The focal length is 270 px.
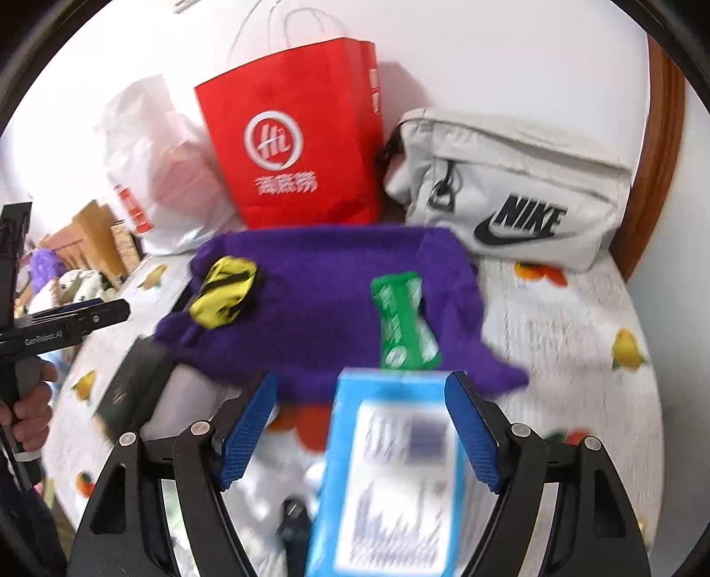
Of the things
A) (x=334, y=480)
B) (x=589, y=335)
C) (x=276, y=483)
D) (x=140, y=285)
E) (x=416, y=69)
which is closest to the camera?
(x=334, y=480)

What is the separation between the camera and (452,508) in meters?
0.120

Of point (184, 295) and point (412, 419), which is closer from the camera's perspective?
point (412, 419)

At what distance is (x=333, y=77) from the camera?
0.221m

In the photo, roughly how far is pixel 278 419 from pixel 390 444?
0.397 feet

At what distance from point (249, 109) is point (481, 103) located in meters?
0.325

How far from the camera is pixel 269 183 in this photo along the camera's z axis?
1.138 feet

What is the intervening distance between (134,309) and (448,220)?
510 millimetres

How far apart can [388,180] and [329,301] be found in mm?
181

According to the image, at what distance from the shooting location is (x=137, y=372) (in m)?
0.198

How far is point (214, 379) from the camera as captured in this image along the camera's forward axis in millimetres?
247

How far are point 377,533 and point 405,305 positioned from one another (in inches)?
8.31

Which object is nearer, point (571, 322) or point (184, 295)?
point (571, 322)

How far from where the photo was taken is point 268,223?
407 mm

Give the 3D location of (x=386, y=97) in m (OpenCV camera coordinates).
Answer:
(0.038, -0.305, 0.324)

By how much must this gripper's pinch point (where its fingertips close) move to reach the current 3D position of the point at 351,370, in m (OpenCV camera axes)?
(-0.010, 0.027, 0.119)

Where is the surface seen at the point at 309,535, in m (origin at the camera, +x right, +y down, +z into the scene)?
(-0.037, 0.168, 0.142)

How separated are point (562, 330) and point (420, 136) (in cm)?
27.7

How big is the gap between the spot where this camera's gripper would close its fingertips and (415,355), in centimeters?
12.2

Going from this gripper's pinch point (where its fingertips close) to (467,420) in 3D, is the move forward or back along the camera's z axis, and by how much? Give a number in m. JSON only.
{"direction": "back", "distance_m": 0.044}

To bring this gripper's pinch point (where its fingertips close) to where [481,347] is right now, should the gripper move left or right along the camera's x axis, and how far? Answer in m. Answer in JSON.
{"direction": "right", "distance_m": 0.099}

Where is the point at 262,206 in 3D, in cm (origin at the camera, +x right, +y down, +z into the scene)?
(-15.2, -14.7, 38.5)

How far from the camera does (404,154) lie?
0.328 m

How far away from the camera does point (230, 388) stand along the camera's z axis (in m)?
0.248

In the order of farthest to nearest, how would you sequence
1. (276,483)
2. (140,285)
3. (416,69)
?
(140,285) > (416,69) > (276,483)

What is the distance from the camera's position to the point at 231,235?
373 millimetres

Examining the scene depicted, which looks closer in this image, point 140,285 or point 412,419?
point 412,419
